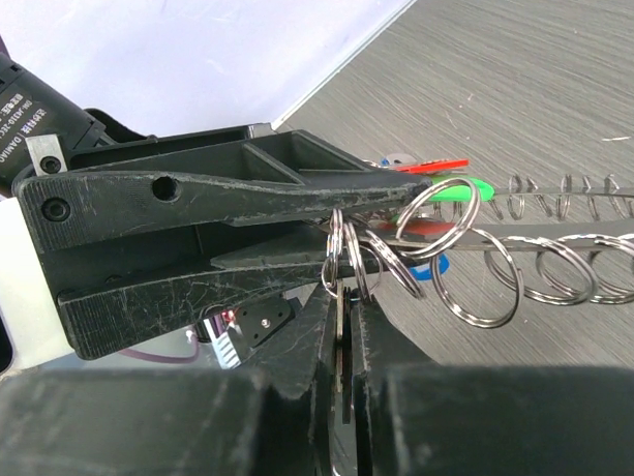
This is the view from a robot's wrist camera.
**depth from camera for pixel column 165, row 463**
Depth: 31 millimeters.

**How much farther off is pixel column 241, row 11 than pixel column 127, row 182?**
555 millimeters behind.

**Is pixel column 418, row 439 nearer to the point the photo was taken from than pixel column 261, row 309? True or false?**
true

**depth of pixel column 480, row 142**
Close to 519 millimeters.

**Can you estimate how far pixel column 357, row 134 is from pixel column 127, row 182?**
Roughly 528 millimeters in a straight line.

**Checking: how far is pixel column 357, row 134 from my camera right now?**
639 millimeters or so.

